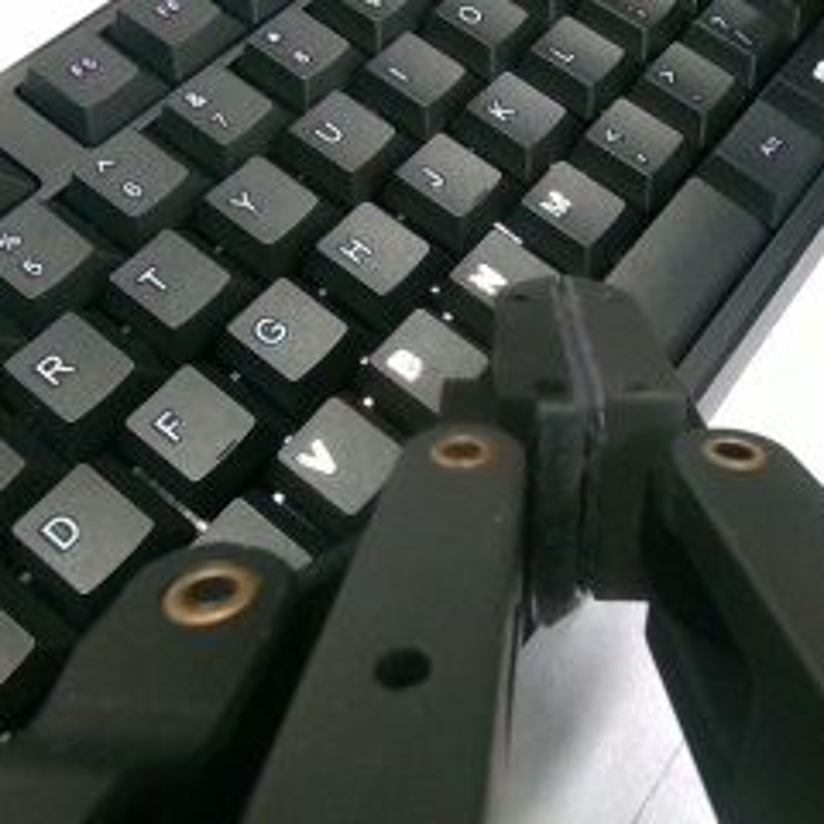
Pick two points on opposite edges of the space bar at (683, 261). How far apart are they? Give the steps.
Real span ≈ 1.6 cm
Edges: (646, 230), (722, 294)
Apparent span = √((722 - 646)² + (294 - 230)²) = 99 px
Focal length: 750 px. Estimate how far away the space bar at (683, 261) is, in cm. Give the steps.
Depth = focal length × real span / apparent span = 750 × 1.6 / 99 = 12.1 cm
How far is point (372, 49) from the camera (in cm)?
13.5
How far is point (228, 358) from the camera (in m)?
0.110
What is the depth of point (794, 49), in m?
0.150
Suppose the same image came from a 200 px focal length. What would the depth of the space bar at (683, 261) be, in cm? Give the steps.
Depth = focal length × real span / apparent span = 200 × 1.6 / 99 = 3.2 cm
